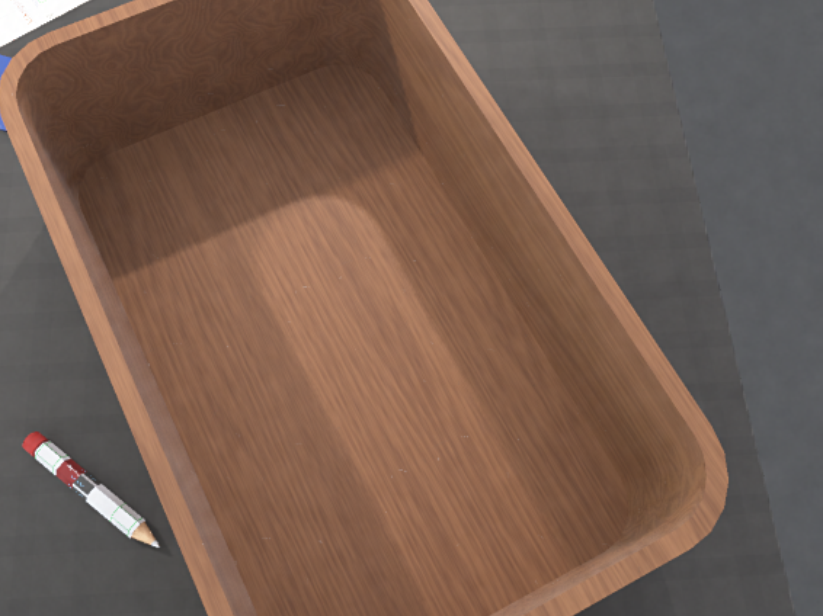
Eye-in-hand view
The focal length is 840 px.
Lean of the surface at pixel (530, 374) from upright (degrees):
90 degrees
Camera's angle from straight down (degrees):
22 degrees
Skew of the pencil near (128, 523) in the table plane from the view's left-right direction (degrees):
36 degrees
